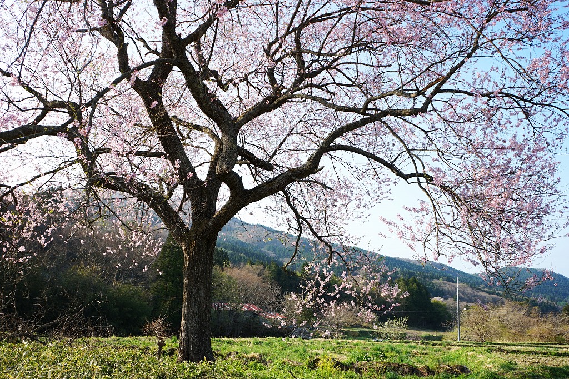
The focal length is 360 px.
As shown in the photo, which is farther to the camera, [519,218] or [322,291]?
[322,291]

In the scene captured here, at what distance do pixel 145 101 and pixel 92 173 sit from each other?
1.94m

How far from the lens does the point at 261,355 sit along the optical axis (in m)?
7.88

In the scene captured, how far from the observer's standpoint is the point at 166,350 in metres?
7.89

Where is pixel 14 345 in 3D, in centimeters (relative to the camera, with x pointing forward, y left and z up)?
(389, 294, -170)

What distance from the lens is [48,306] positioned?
13312mm

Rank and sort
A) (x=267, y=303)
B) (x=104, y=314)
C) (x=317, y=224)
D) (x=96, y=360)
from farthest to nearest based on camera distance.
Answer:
(x=267, y=303), (x=104, y=314), (x=317, y=224), (x=96, y=360)

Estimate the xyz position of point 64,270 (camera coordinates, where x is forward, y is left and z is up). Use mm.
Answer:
(17797, 10949, -4028)

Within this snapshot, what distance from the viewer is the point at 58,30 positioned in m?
3.88

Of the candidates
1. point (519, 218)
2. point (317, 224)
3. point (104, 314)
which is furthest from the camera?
point (104, 314)

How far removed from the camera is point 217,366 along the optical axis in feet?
12.4

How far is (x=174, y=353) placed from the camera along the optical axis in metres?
7.51

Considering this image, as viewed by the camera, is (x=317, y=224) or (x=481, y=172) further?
(x=317, y=224)

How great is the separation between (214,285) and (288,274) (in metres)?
18.9

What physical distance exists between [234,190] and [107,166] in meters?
1.82

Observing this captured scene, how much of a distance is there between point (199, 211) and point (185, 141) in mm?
1651

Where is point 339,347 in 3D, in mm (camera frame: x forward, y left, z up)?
(9820, -1520, -4331)

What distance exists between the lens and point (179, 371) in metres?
3.18

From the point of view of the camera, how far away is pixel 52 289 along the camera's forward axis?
47.5 feet

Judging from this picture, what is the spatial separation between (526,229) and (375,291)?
307cm

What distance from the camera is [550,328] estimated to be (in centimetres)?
2250

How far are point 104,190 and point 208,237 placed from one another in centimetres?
199

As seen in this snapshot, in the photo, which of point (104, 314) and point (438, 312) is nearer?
point (104, 314)
